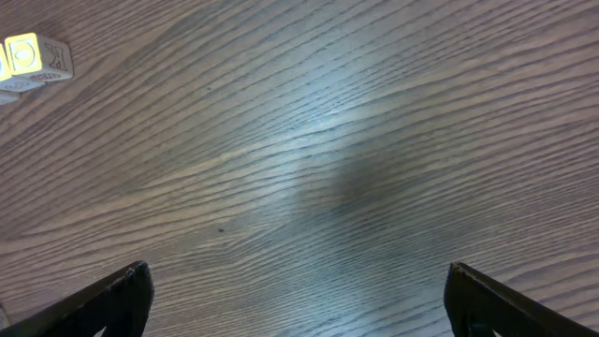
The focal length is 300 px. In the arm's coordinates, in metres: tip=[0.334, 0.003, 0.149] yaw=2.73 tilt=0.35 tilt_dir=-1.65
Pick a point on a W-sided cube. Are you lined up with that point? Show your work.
W-sided cube: pixel (40, 62)
Going straight down, the gripper lands at: (319, 191)
Error right in the image ~ -0.225 m
Error up in the image ~ 0.103 m
Image right, in the arm's axes = (cos(yaw), sin(yaw)) = (cos(2.73), sin(2.73)) = (-0.916, 0.400)
Image up, in the arm's axes = (-sin(yaw), cos(yaw)) = (-0.400, -0.916)
Move = error right * image right + error up * image up = -0.225 * (-0.916, 0.400) + 0.103 * (-0.400, -0.916) = (0.165, -0.184) m
New position = tip + move = (0.334, 0.003) + (0.165, -0.184) = (0.499, -0.181) m
Distance to move = sqrt(0.165**2 + (-0.184)**2) = 0.247 m
Lined up (within 0.02 m)? 0.247 >= 0.02, so no
